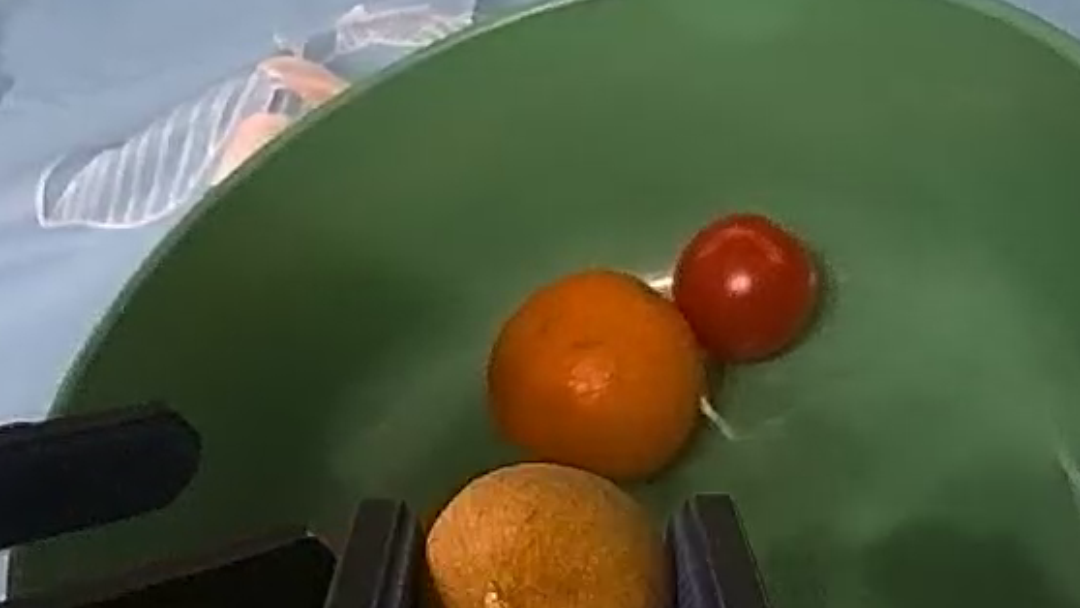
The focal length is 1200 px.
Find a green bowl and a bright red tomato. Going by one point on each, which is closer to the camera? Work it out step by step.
Green bowl: at (997, 465), depth ≈ 21.3 cm
Bright red tomato: at (750, 281), depth ≈ 24.8 cm
Comparison: 21.3 < 24.8
Answer: green bowl
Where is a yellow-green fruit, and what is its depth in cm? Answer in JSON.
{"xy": [546, 577], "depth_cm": 10.4}
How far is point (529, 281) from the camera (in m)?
0.273
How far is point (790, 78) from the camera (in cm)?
24.3
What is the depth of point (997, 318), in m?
0.226
